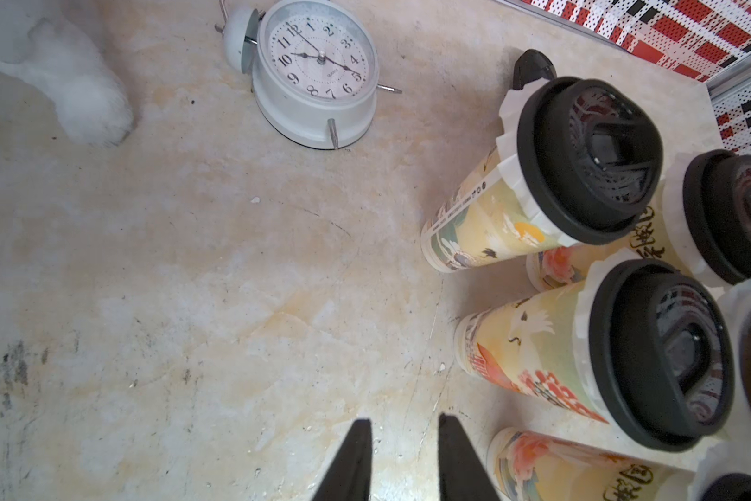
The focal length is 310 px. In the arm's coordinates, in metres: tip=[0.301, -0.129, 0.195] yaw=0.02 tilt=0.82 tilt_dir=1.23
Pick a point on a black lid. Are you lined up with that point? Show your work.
Black lid: pixel (659, 339)
Going straight down, the gripper lands at: (326, 383)
Error right in the image ≈ 0.117 m
Error up in the image ≈ 0.027 m
Image right, in the arm's axes = (cos(yaw), sin(yaw)) = (cos(0.02), sin(0.02)) = (1.000, 0.020)
Image up, in the arm's axes = (-sin(yaw), cos(yaw)) = (-0.020, 1.000)
Move = error right × image right + error up × image up = 0.117 × (1.000, 0.020) + 0.027 × (-0.020, 1.000) = (0.116, 0.029) m
New position = tip + move = (0.301, -0.129) + (0.116, 0.029) = (0.417, -0.100) m
Length of the move = √(0.116² + 0.029²) = 0.120 m
Lined up (within 0.02 m)? 0.120 ≥ 0.02, so no
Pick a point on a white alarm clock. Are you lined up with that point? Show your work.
White alarm clock: pixel (304, 49)
Going straight down, the gripper lands at: (326, 383)
Error right in the image ≈ -0.043 m
Error up in the image ≈ 0.260 m
Image right, in the arm's axes = (cos(yaw), sin(yaw)) = (cos(0.02), sin(0.02)) = (1.000, 0.020)
Image up, in the arm's axes = (-sin(yaw), cos(yaw)) = (-0.020, 1.000)
Move = error right × image right + error up × image up = -0.043 × (1.000, 0.020) + 0.260 × (-0.020, 1.000) = (-0.048, 0.259) m
New position = tip + move = (0.301, -0.129) + (-0.048, 0.259) = (0.253, 0.130) m
Length of the move = √((-0.048)² + 0.259²) = 0.263 m
Lined up (within 0.02 m)? 0.263 ≥ 0.02, so no
